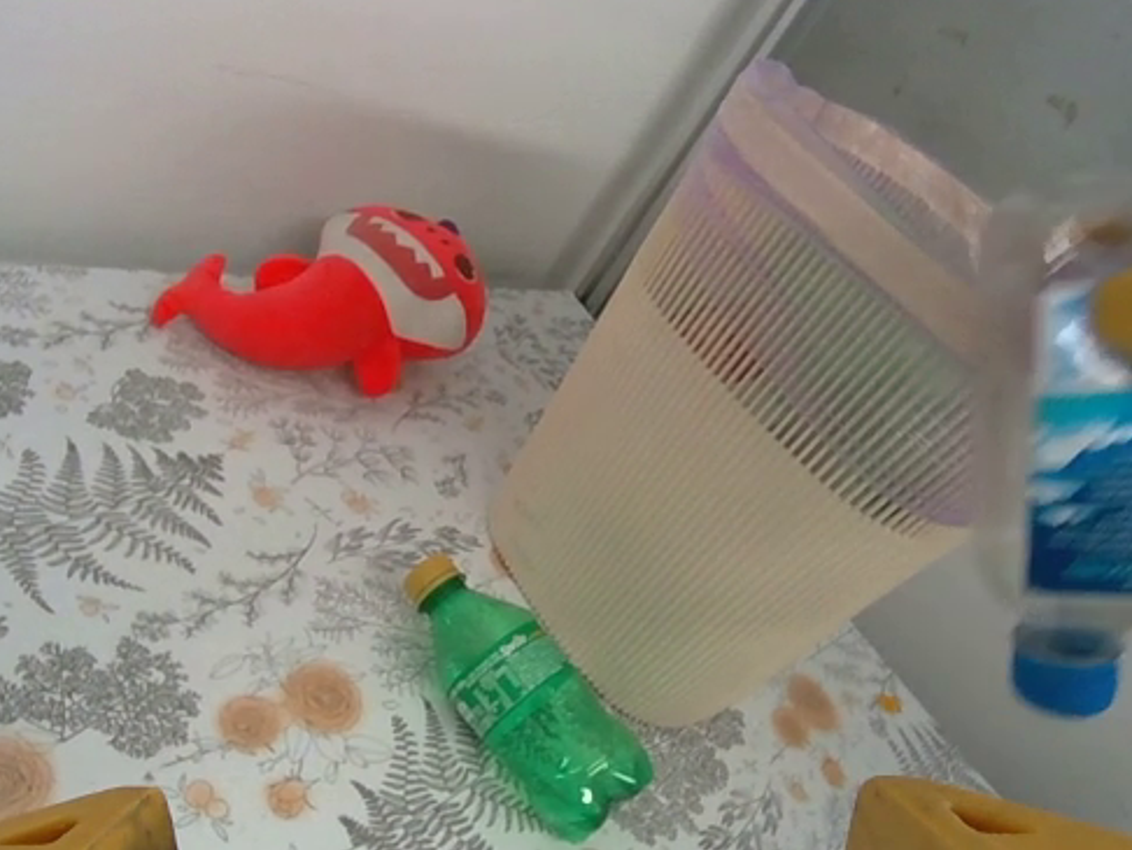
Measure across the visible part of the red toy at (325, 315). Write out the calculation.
True size: about 18.5 cm
Edges: (225, 350), (478, 264)
Apparent size = sqrt((478 - 225)^2 + (350 - 264)^2) = 267 px
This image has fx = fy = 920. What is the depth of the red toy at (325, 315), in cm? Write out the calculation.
Depth = focal length * true size / apparent size = 920 * 18.5 / 267 = 63.7 cm
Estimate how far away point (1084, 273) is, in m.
0.244
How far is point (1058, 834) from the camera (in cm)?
7.6
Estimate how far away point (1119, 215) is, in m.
0.263
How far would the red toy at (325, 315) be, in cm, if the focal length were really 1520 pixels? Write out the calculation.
Depth = focal length * true size / apparent size = 1520 * 18.5 / 267 = 105.3 cm
